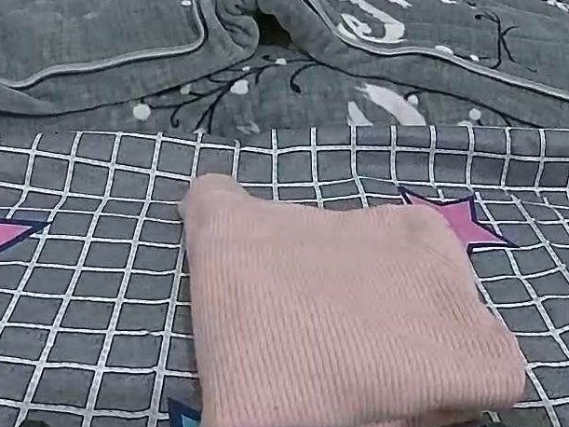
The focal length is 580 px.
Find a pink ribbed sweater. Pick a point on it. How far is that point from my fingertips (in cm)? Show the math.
Where the fingertips would meet: at (263, 424), depth: about 13.1 cm
Pink ribbed sweater: at (337, 326), depth: about 32.1 cm
Ahead = object depth - fingertip depth = 32.1 - 13.1 = 19.0 cm
Right of the fingertips: about 4.1 cm
Down from the fingertips: about -0.6 cm
Distance = sqrt(ahead^2 + right^2 + down^2) = sqrt(19.0^2 + 4.1^2 + (-0.6)^2) = 19.4 cm
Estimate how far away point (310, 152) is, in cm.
58.9
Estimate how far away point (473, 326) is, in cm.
32.4
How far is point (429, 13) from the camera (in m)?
0.661
